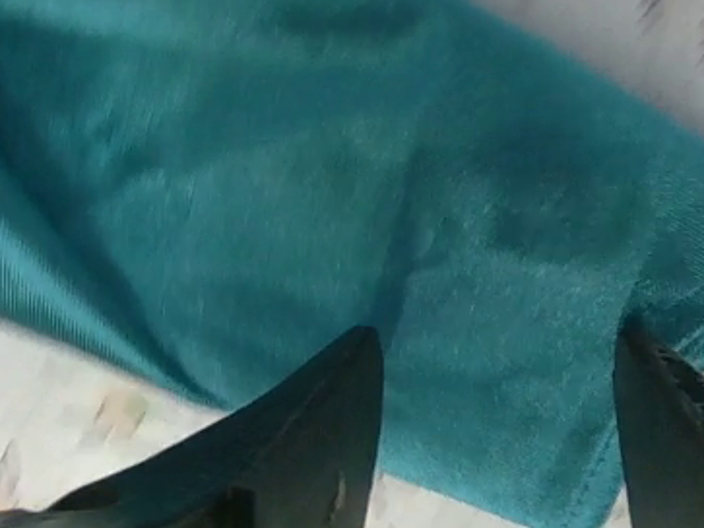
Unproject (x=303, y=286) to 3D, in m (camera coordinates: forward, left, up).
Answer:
(0.157, 0.008, -0.004)

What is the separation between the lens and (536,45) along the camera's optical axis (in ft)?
0.437

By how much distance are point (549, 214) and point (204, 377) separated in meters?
0.073

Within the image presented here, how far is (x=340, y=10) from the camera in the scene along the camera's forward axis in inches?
5.19

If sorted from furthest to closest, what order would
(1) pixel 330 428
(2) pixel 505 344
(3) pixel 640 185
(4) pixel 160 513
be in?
(2) pixel 505 344 → (3) pixel 640 185 → (1) pixel 330 428 → (4) pixel 160 513

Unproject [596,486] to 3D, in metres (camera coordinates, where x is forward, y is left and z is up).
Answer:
(0.164, -0.049, -0.045)

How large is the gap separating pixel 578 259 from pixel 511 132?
25 mm

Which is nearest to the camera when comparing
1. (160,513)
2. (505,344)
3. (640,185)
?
(160,513)

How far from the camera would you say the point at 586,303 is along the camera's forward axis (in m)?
0.145

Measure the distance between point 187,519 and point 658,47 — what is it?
0.362 ft

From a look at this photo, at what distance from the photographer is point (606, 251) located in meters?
0.139

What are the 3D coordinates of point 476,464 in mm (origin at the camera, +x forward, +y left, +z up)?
(165, -25, -40)

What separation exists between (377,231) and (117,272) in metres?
0.048

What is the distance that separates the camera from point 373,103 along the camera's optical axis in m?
0.139

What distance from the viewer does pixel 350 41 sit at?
13.5 centimetres

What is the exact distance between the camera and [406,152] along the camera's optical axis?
0.142 meters

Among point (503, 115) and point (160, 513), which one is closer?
point (160, 513)

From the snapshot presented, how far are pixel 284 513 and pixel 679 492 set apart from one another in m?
0.045

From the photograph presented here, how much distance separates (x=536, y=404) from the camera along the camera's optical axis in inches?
6.22

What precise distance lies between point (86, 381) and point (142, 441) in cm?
1.7

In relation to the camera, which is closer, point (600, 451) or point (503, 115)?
point (503, 115)

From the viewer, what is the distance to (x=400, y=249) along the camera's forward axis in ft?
0.493

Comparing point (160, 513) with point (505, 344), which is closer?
point (160, 513)
